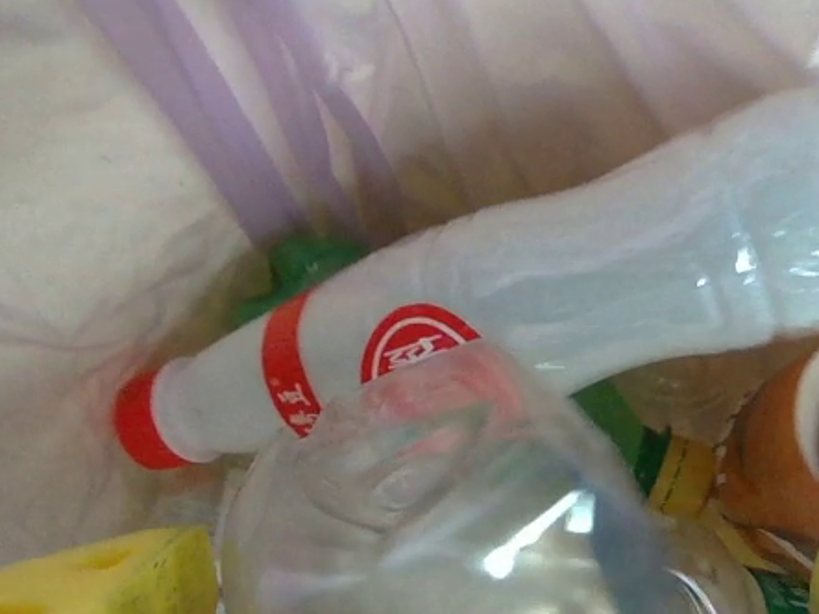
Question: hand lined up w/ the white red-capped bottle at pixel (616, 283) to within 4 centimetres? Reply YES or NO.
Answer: YES

